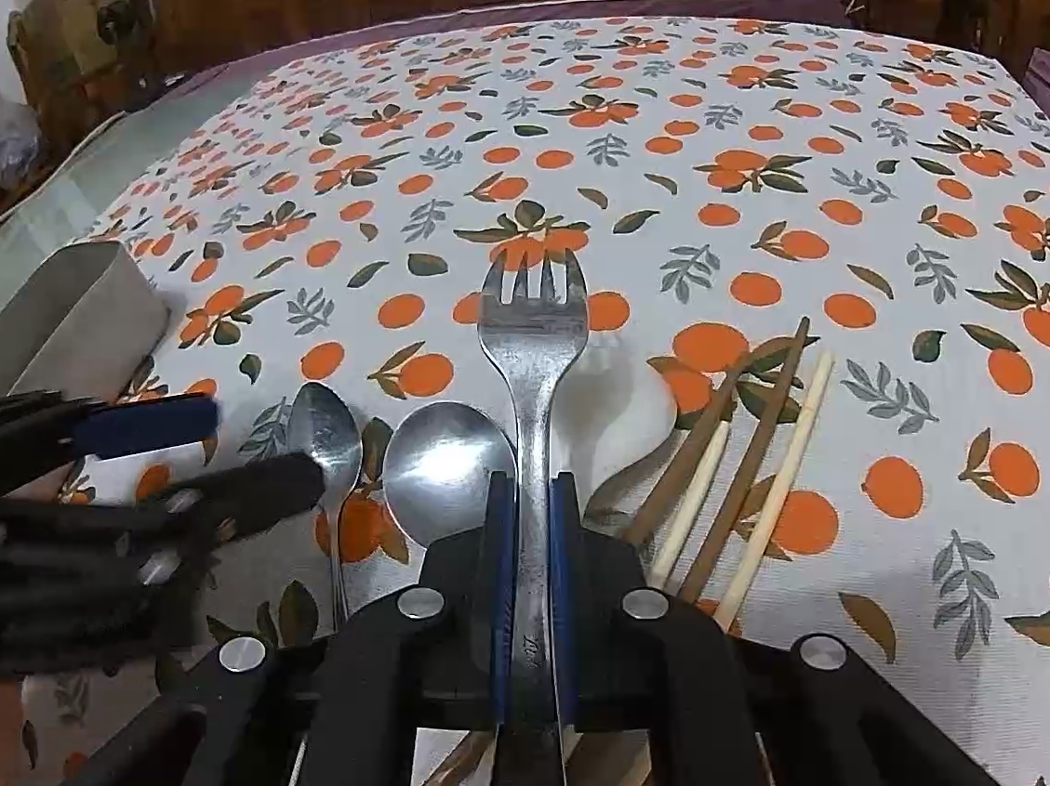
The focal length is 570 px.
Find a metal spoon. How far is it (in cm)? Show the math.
Position in the image: (443, 455)
Opposite edges: (404, 532), (479, 411)
Apparent size = √((479 - 404)² + (532 - 411)²) = 142 px
Real size ≈ 4.4 cm
Depth = focal length · real size / apparent size = 570 · 4.4 / 142 = 17.7 cm
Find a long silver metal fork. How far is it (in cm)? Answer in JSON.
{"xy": [531, 338], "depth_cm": 14.1}
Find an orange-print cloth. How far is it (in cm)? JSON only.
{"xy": [1006, 518], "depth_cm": 12.7}
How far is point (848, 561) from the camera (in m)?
0.136
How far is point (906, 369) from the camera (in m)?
0.174
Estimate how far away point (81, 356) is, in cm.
22.3
